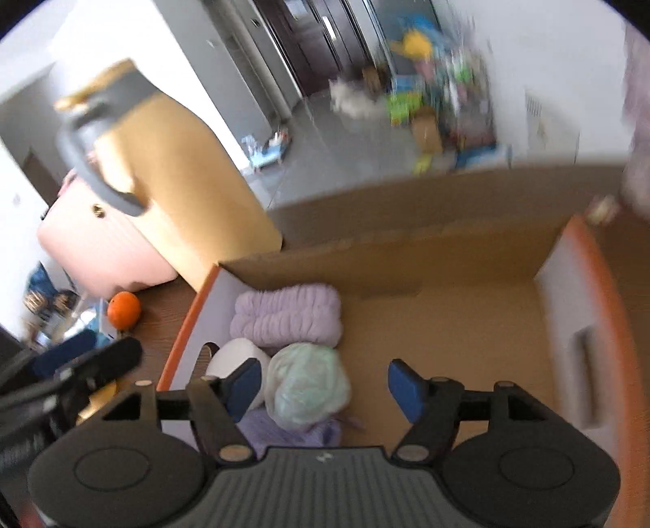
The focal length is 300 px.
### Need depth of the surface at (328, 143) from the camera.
That's 248.3 centimetres.

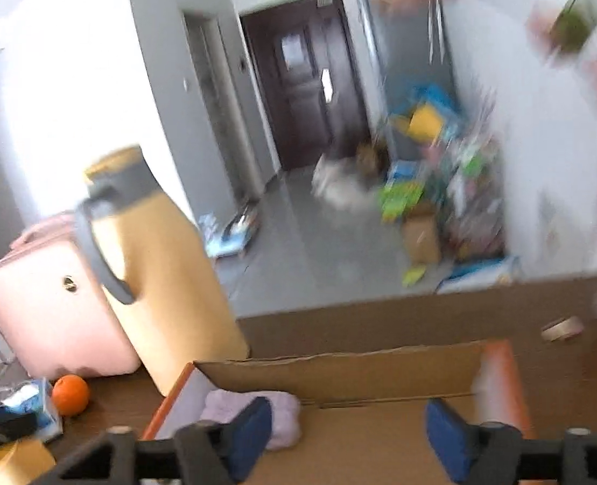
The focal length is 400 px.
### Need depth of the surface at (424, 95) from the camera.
That's 231.9 centimetres.

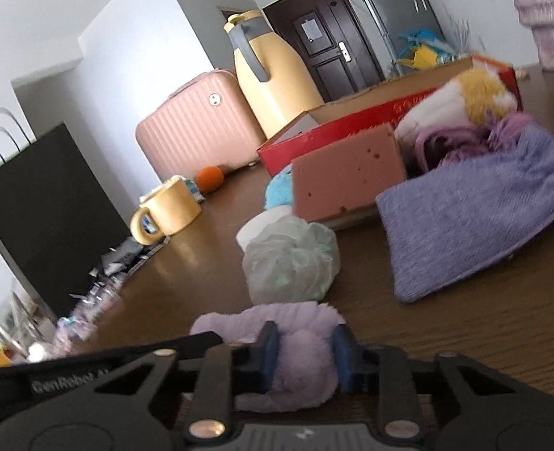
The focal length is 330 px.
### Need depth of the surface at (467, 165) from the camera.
That's 18.9 centimetres.

